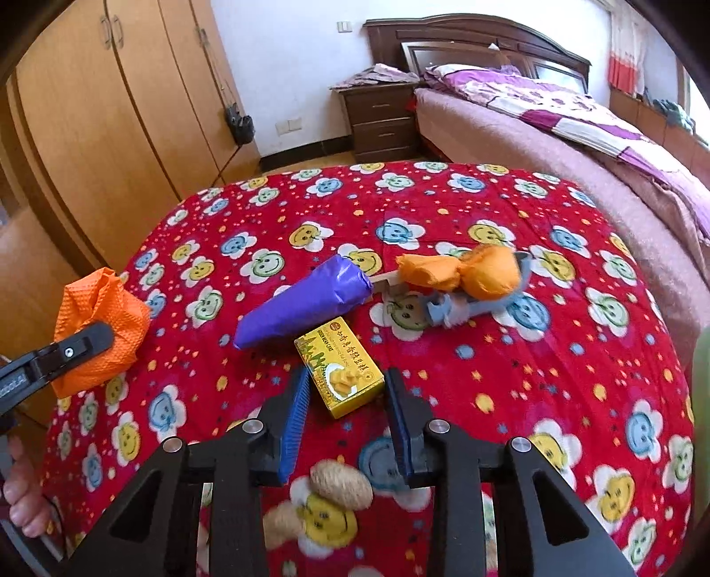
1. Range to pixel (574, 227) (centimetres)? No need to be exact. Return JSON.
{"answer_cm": 17}
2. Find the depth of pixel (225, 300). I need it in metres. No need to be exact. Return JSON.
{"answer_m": 0.19}
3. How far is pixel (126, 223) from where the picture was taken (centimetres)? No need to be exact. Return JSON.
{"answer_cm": 47}
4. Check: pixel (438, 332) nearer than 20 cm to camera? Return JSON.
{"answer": true}
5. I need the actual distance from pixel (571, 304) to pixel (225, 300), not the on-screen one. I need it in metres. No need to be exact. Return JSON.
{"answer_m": 0.24}
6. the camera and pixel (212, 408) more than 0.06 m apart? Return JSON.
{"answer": true}
